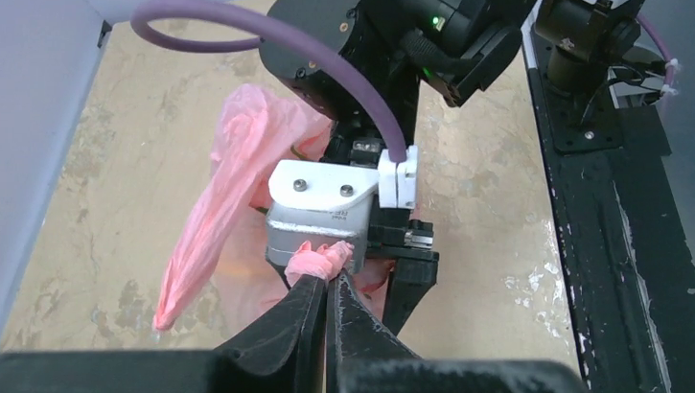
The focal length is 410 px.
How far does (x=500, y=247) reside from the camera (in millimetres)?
441

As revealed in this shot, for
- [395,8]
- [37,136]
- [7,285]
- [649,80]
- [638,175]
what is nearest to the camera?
[395,8]

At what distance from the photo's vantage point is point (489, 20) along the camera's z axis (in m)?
0.238

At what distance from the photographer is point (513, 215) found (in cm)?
45.4

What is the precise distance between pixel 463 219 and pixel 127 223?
17.81 inches

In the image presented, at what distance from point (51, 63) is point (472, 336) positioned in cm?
77.6

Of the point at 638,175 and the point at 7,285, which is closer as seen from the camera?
the point at 638,175

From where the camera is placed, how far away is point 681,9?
19.89 inches

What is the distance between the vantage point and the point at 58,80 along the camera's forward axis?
0.704 m

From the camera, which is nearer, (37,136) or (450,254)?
(450,254)

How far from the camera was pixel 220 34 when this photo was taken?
0.699 m

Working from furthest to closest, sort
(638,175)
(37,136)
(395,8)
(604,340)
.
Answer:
1. (37,136)
2. (638,175)
3. (604,340)
4. (395,8)

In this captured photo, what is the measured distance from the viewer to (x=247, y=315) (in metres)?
0.473

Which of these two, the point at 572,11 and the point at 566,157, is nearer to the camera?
the point at 572,11

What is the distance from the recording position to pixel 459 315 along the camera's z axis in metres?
0.421

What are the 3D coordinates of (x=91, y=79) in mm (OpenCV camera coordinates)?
(-464, -213, 749)

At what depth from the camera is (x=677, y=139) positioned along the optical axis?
1.437ft

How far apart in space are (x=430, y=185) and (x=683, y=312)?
0.888ft

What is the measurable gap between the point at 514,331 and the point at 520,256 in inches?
3.08

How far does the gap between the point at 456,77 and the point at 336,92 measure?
0.082m

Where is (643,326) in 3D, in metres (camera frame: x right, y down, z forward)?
(0.277, 0.121, 0.375)

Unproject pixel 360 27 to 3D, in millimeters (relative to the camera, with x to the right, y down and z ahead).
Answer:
(6, -79, 194)
